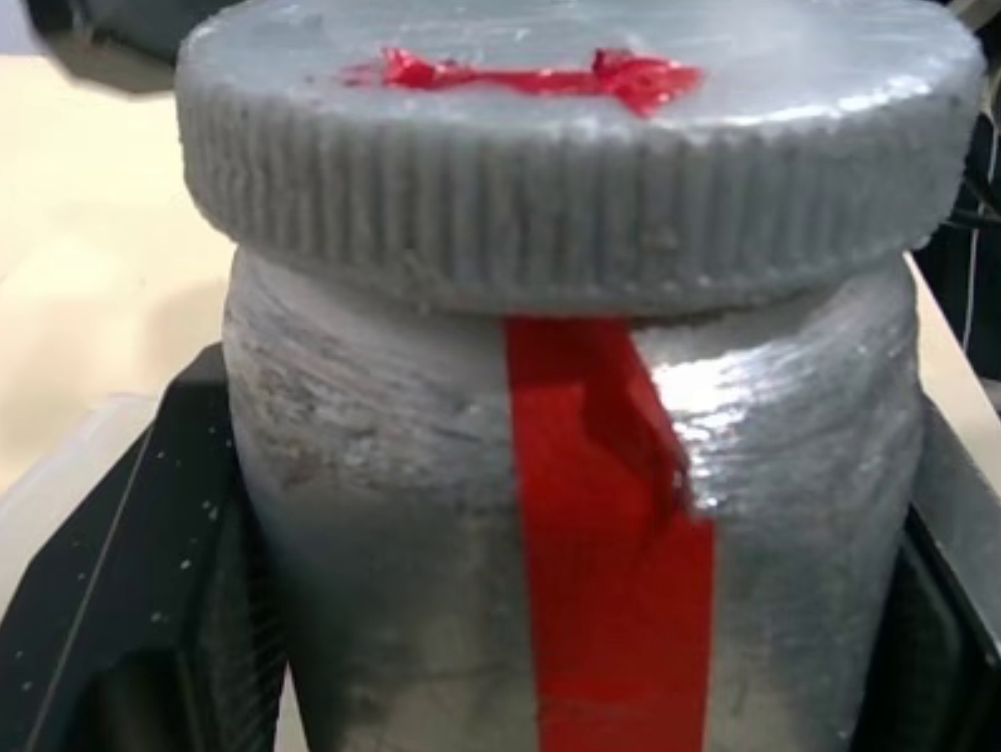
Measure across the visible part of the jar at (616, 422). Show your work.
Physical size: about 4.4 cm
Edges: (235, 422), (919, 422)
Apparent size = 919 - 235 = 684 px
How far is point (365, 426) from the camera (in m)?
0.06
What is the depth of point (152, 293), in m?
0.42
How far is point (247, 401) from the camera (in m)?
0.07
